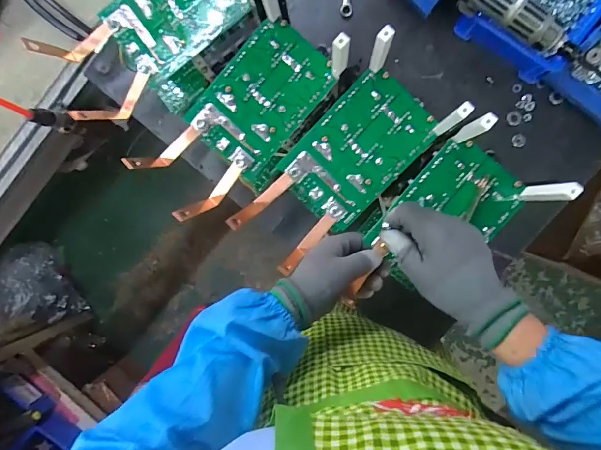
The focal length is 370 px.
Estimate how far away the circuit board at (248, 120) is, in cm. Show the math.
Endpoints: (172, 214), (348, 42)
Physical size ≈ 29.2 cm
Size in the image = √((348 − 172)² + (214 − 42)²) = 246 px
Depth = focal length × physical size ÷ size in the image = 370 × 29.2 ÷ 246 = 43.9 cm
